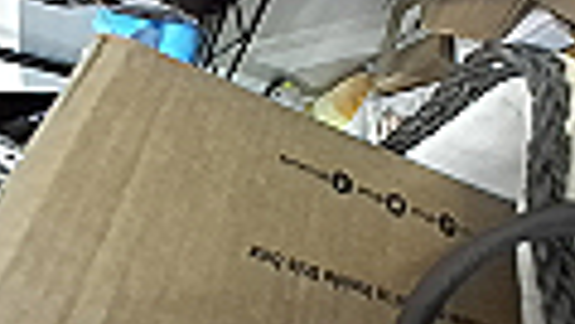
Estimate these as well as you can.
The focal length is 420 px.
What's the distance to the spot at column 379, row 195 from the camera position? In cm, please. 18.8cm from the camera.
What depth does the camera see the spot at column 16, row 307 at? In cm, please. 13.0cm or so.
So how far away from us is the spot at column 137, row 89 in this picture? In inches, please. It's roughly 6.9in from the lens.
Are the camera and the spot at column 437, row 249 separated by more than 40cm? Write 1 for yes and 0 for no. 0
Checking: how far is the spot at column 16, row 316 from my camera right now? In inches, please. Maybe 5.1in.
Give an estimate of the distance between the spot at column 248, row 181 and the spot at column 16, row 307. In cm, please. Looks like 8.7cm.
